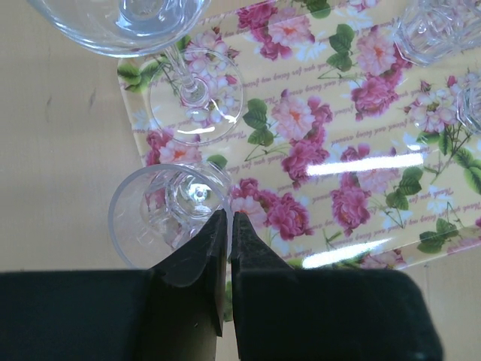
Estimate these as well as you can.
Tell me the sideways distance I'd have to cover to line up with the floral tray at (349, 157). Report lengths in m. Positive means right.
0.087
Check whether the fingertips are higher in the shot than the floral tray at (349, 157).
no
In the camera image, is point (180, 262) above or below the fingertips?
below
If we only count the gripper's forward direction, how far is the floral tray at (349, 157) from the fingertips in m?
0.074
